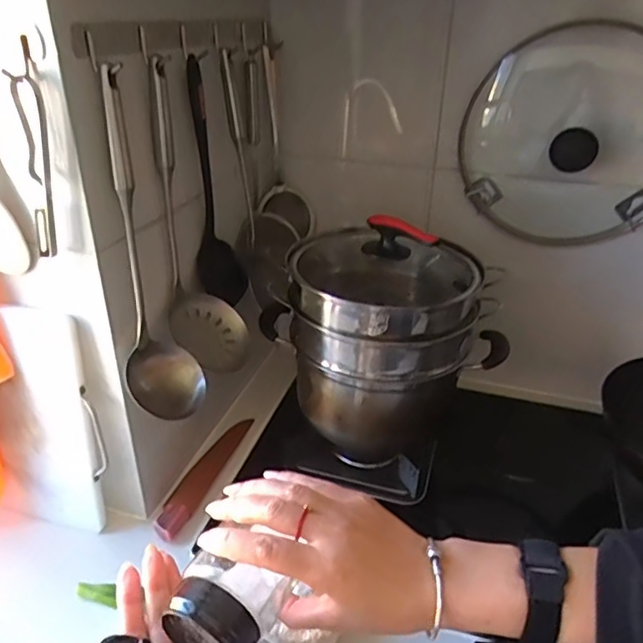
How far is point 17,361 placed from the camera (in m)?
0.63

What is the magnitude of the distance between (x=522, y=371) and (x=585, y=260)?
22.1 cm

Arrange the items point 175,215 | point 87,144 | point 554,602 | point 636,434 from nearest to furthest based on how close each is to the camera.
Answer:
point 554,602
point 87,144
point 175,215
point 636,434

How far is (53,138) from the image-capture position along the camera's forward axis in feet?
1.66

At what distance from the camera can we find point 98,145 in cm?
51.7

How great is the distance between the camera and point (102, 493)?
69.5 centimetres

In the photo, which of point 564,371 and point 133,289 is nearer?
point 133,289

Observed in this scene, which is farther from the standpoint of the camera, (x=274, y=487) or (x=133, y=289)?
(x=133, y=289)

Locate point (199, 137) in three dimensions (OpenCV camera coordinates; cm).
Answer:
(-14.4, -21.8, 66.9)

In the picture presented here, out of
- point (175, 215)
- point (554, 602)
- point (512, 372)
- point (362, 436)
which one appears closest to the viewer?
point (554, 602)

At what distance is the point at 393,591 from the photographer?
342 mm

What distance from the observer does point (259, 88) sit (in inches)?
30.98

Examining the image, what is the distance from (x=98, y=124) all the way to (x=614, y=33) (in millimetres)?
624

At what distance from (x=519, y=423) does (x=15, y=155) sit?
841 millimetres

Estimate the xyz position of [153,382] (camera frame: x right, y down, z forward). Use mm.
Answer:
(-179, 65, 600)

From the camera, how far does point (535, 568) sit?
347mm

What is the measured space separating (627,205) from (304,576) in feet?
2.41

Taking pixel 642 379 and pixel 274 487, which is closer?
pixel 274 487

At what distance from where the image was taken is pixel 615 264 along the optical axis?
0.94 m

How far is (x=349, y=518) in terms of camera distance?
14.29 inches

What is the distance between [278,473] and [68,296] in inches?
12.74

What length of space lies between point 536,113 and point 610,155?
0.17 meters

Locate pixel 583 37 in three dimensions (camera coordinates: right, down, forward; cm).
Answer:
(33.7, -36.6, 72.7)
